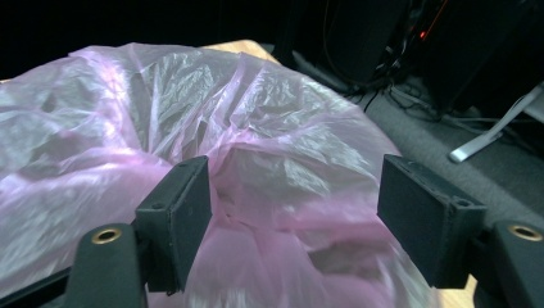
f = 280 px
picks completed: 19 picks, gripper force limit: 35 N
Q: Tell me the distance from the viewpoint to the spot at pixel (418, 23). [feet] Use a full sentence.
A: The camera sees the spot at pixel (418, 23) at a depth of 5 feet.
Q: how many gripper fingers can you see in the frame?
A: There are two, one on each side.
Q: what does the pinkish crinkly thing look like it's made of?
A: thin translucent plastic film
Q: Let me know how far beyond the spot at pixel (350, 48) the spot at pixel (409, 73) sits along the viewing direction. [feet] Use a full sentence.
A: From the camera, the spot at pixel (409, 73) is more distant than the spot at pixel (350, 48) by 1 foot.
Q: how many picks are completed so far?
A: 19 picks
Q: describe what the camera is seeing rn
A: A crumpled, translucent pinkish plastic bag sits between two dark gripper fingers, with grey carpet, cables and a pale metal-looking leg in the background.
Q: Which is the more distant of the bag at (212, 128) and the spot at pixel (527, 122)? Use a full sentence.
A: Comparing the bag at (212, 128) with the spot at pixel (527, 122), the object at greater depth is the spot at pixel (527, 122).
